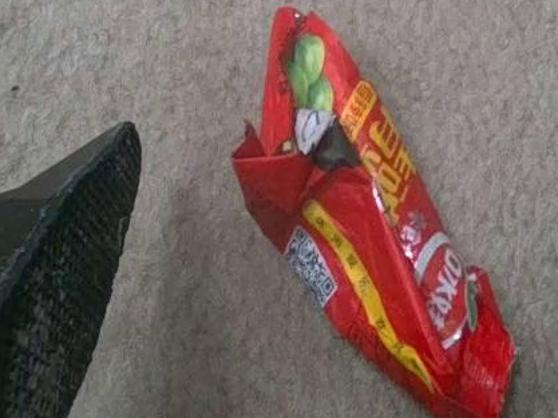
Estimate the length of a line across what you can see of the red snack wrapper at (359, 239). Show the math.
Physical size: about 3.0 cm
Edges: (299, 277), (429, 197)
Size in pixels = sqrt((429 - 299)^2 + (277 - 197)^2) = 153 px
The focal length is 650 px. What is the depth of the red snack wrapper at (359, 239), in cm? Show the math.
Depth = focal length * physical size / size in pixels = 650 * 3.0 / 153 = 12.7 cm
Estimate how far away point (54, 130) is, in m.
0.153
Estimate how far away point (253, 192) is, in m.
0.132
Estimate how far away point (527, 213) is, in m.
0.152
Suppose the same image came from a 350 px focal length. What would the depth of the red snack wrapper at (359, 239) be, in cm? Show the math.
Depth = focal length * physical size / size in pixels = 350 * 3.0 / 153 = 6.9 cm
